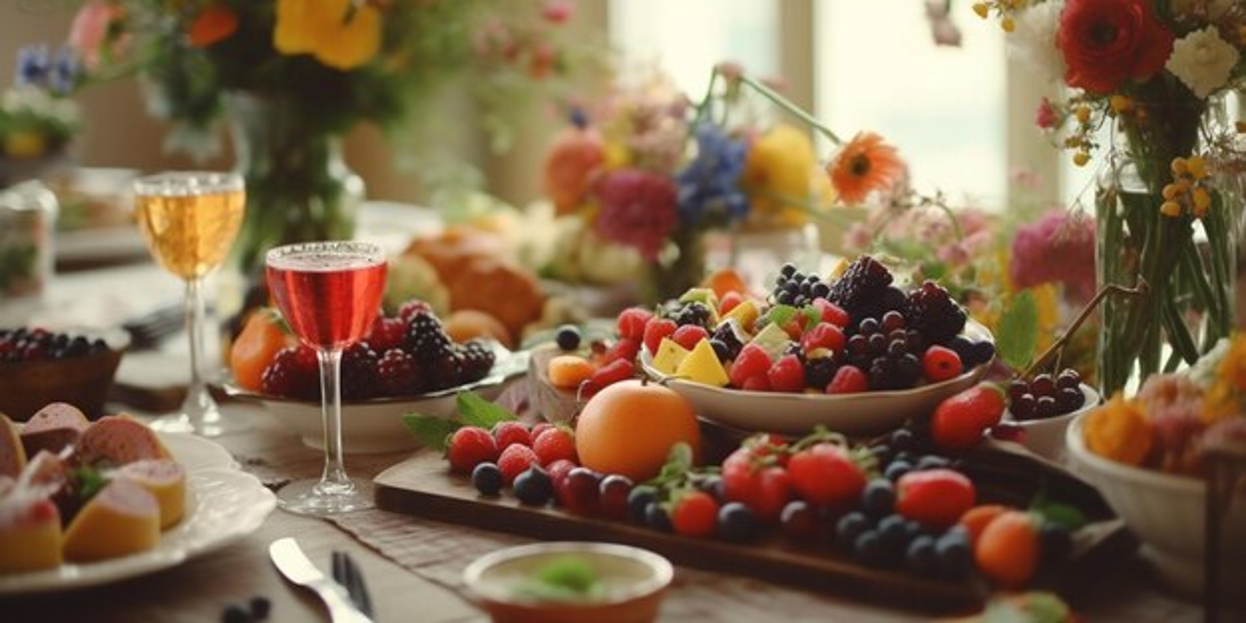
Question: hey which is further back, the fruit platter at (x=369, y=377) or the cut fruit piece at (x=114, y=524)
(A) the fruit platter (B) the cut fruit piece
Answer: (A) the fruit platter

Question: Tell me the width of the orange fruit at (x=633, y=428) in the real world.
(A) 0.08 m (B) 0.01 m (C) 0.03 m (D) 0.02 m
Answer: (A) 0.08 m

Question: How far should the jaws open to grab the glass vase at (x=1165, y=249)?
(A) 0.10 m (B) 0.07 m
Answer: (A) 0.10 m

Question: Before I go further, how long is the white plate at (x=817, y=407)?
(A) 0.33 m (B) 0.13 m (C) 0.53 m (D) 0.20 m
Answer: (D) 0.20 m

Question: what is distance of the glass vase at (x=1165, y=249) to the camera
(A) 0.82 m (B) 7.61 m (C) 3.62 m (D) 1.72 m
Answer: (D) 1.72 m

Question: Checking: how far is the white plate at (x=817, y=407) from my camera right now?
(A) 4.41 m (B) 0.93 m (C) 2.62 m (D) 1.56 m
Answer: (D) 1.56 m

